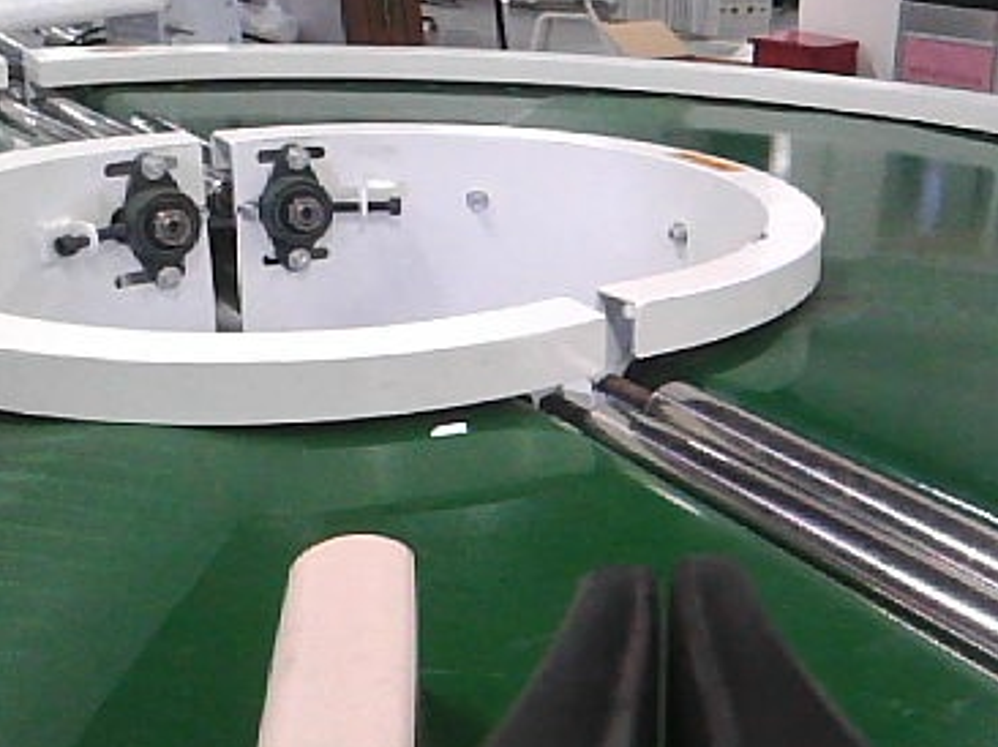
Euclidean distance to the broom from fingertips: 23.0 cm
